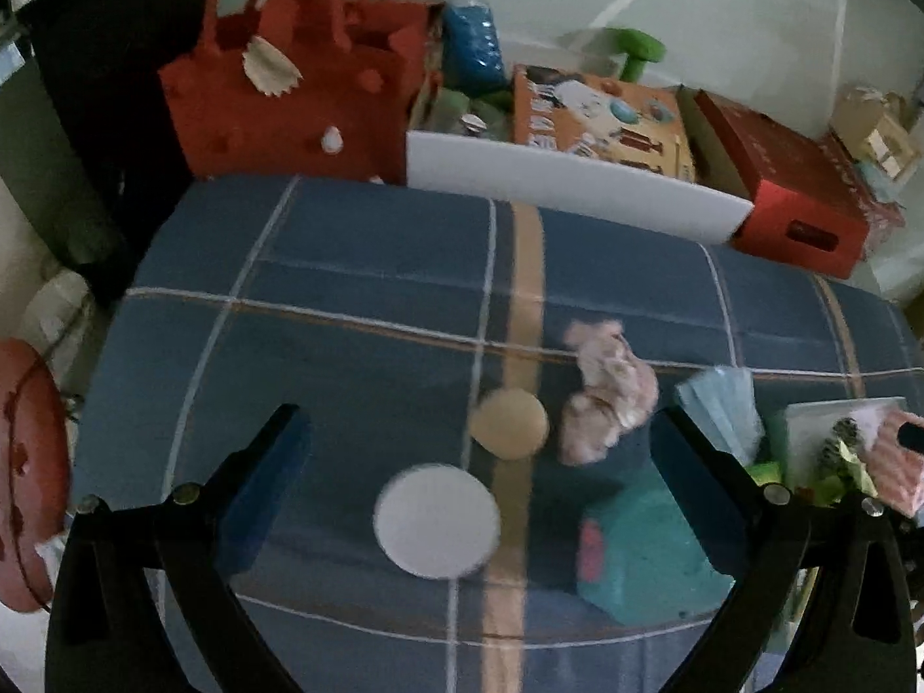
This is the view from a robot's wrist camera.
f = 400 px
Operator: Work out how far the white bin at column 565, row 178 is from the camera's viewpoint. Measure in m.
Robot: 0.396m
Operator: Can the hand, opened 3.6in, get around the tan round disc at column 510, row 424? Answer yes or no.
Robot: yes
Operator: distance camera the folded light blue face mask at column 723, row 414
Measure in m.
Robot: 0.265m
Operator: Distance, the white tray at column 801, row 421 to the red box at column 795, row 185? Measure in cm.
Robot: 36.3cm
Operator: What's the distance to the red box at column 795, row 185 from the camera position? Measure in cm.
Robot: 44.6cm
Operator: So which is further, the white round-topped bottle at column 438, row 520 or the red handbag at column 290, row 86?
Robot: the red handbag
